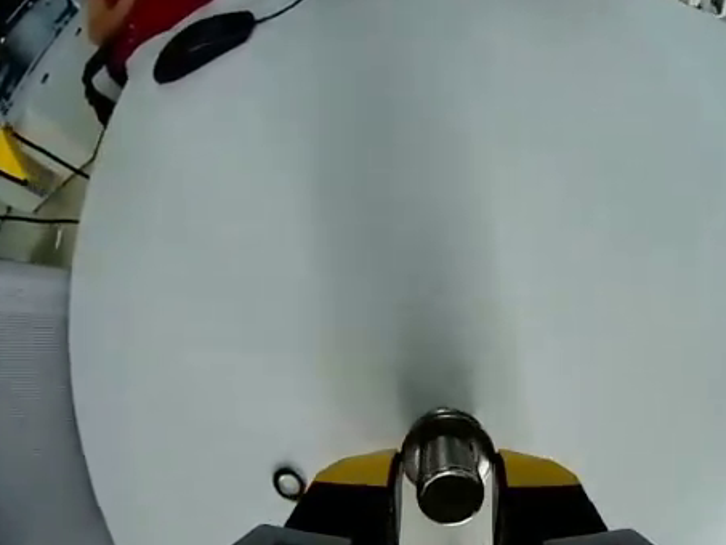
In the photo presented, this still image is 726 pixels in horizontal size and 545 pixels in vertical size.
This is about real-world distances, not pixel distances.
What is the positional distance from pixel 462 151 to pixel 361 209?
0.064 meters

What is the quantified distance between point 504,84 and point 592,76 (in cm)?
7.4

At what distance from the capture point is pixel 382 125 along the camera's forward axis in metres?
0.188

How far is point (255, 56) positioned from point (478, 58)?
0.588ft

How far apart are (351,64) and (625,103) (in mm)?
194

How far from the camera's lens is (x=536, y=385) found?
0.442 ft

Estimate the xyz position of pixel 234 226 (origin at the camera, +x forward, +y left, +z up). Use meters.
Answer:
(0.191, 0.076, 0.028)

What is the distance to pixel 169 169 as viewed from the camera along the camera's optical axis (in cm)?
22.2

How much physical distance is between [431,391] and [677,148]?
23.1 centimetres

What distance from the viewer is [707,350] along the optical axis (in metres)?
0.114

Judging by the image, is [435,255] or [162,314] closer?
[435,255]

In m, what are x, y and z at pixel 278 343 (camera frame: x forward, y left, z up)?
(0.166, 0.044, -0.035)

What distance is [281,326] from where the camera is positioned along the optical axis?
168mm

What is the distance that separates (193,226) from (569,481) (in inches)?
8.97

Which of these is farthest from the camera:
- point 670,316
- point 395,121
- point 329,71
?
point 329,71

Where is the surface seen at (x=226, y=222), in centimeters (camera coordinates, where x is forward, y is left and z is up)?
(19.3, 8.3, 3.1)

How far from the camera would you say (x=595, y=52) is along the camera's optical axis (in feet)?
0.591

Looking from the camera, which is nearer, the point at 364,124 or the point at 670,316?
the point at 670,316

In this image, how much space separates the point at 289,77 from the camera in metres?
0.219

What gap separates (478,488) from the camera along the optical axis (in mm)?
75

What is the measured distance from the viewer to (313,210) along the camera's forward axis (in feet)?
0.595

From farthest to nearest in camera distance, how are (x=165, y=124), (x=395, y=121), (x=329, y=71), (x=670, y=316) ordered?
1. (x=165, y=124)
2. (x=329, y=71)
3. (x=395, y=121)
4. (x=670, y=316)

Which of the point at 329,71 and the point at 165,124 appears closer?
the point at 329,71
